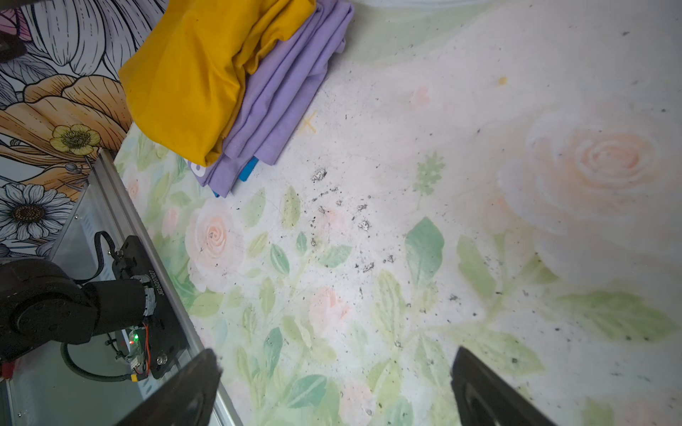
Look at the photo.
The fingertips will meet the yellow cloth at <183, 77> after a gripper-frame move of 141mm to the left, 102mm up and 202mm forward.
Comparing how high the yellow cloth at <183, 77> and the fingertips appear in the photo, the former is higher.
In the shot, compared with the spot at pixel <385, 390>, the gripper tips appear higher.
